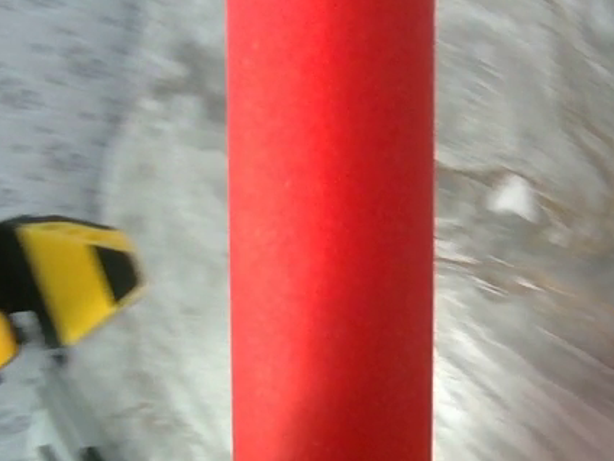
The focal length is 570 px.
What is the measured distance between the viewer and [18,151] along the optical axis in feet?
2.195

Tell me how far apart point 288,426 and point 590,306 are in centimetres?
18.7

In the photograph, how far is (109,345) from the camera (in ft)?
1.889

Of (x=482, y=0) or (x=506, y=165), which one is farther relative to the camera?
(x=482, y=0)

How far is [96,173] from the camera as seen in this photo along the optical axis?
69.6 centimetres

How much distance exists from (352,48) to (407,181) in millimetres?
14

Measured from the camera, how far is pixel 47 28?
0.666 m

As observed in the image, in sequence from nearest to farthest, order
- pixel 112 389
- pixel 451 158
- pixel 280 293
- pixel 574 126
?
pixel 280 293 < pixel 574 126 < pixel 451 158 < pixel 112 389

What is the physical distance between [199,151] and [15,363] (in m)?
0.433

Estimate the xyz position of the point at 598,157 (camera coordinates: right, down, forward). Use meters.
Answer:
(0.112, -0.028, 0.214)

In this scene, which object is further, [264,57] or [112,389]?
[112,389]

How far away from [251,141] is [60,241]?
0.217 metres

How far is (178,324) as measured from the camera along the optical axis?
18.27 inches

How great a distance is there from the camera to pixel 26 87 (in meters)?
0.664

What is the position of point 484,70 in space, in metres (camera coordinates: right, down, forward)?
(0.082, -0.074, 0.265)

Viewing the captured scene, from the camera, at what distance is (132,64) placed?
0.655m

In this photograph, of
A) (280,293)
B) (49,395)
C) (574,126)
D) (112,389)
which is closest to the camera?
(280,293)

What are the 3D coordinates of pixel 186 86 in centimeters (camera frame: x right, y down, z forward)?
(-11.0, -13.0, 52.9)

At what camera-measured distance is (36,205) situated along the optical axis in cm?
69.0

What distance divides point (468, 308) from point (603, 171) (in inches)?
3.08

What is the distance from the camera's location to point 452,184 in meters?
0.267

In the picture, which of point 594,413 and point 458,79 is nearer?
point 594,413

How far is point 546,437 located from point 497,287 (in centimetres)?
6.3
